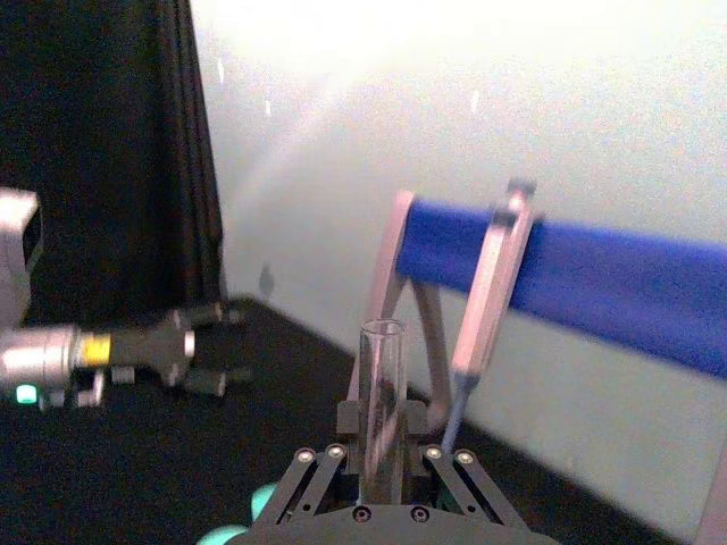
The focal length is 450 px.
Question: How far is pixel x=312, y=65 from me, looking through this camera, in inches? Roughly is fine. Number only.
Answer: 25

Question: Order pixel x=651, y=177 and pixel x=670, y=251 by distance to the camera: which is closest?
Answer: pixel x=670, y=251

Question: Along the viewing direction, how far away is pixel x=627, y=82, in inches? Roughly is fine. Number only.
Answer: 14

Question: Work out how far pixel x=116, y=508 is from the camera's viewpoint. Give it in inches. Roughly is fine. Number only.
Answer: 16

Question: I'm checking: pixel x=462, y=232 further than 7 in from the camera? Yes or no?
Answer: Yes.

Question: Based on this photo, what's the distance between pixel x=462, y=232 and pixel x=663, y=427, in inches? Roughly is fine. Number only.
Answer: 9

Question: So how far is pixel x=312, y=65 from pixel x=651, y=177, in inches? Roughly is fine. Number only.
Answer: 19

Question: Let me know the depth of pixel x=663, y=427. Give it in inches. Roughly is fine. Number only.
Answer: 15

